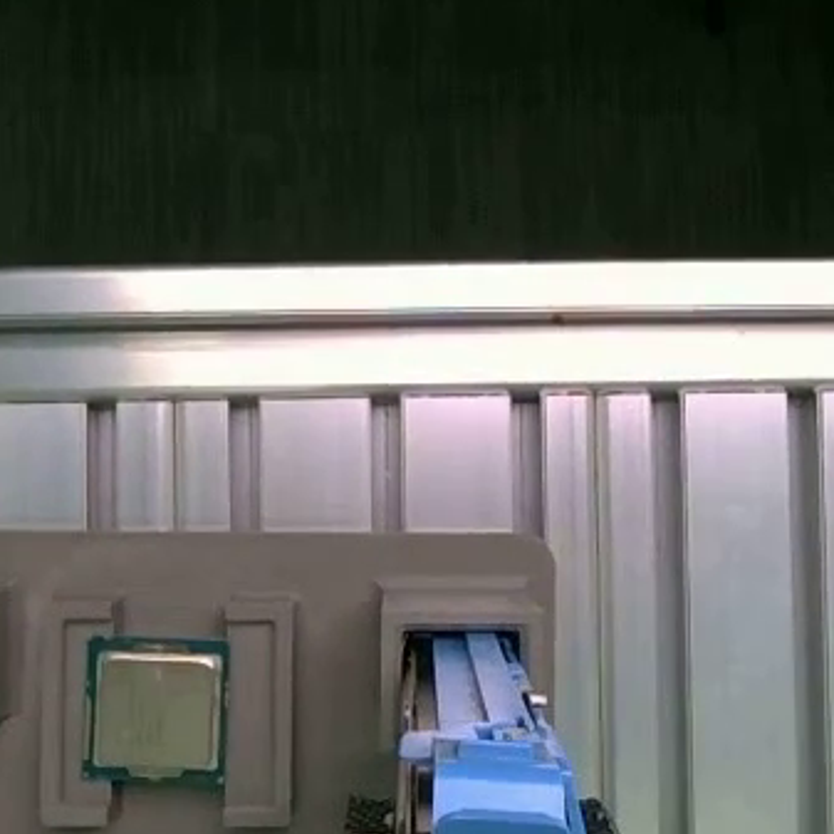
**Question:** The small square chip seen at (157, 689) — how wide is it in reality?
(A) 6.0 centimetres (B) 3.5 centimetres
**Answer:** (B)

